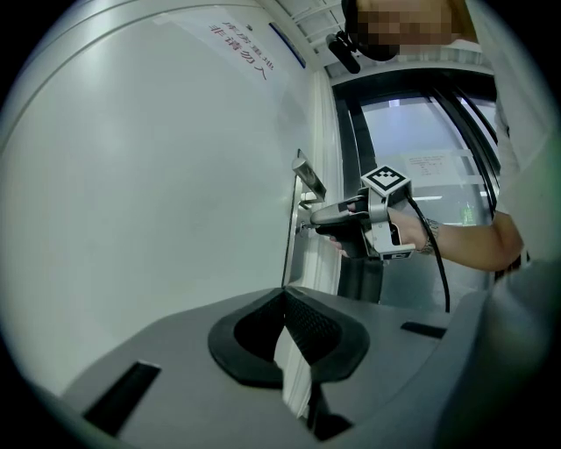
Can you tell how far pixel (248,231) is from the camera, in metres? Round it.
The camera is 0.19 metres from pixel (248,231).
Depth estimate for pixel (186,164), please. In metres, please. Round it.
The depth is 0.12 metres.
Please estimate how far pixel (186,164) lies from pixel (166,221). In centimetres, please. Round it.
~7 centimetres
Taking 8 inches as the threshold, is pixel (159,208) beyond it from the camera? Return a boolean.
False
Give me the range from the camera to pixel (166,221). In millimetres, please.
Close to 107 millimetres.
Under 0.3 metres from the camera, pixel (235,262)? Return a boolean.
True
